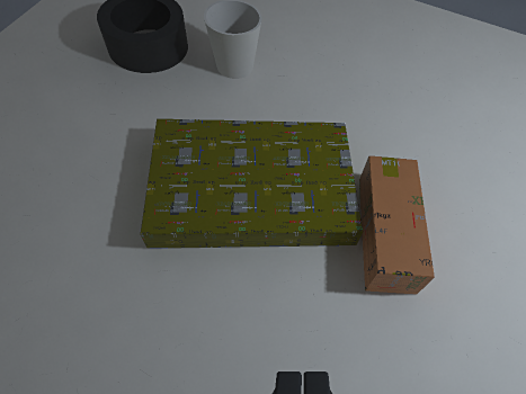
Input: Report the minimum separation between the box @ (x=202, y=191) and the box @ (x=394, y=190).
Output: 0.007 meters
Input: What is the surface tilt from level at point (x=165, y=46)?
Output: 90 deg
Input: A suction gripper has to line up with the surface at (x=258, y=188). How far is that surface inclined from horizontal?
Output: 0 deg
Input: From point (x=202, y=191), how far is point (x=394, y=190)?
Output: 0.204 meters
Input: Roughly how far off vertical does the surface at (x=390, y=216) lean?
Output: 90 deg
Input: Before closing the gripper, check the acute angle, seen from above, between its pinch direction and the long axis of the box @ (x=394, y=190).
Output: 89 deg
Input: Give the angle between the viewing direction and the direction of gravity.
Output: 33 deg
